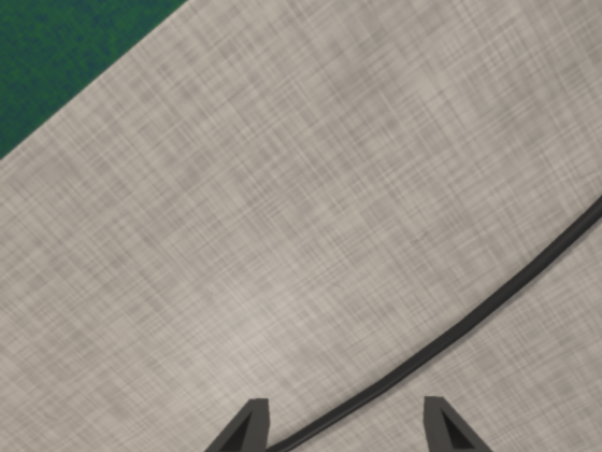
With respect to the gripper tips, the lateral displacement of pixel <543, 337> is 8.7cm to the right.
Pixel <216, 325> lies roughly 9.1cm from the fingertips.
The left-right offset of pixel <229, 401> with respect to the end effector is 5.3cm to the left.
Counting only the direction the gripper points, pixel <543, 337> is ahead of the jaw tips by 6.9cm.
